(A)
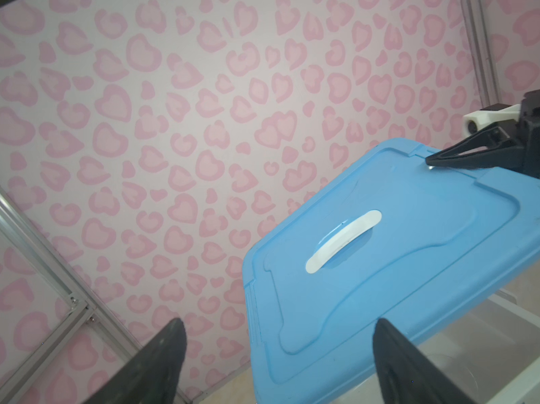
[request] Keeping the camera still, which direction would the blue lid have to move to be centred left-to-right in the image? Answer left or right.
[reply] left
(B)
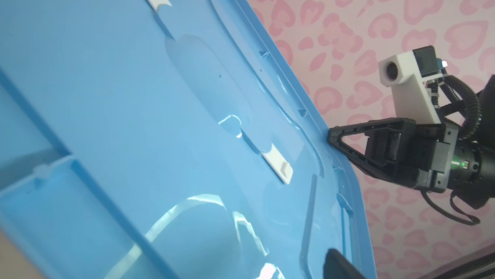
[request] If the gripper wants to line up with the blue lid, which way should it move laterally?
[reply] left
